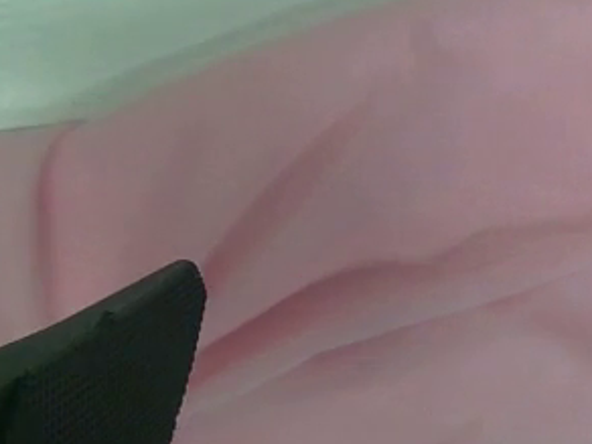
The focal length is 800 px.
How much distance separates the camera from point column 426, row 211?
1. 5.6 inches
2. 12.0 inches
2

How much distance separates the camera from point column 424, row 323?
1. 6.6 inches
2. 12.2 inches
2

How much distance separates the camera from point column 301, row 175?
1. 8.2 inches
2. 11.6 inches
2

How much distance separates the camera from point column 100, row 191?
1. 11.0 inches
2. 4.9 inches
3. 7.3 inches
4. 3.3 inches
1

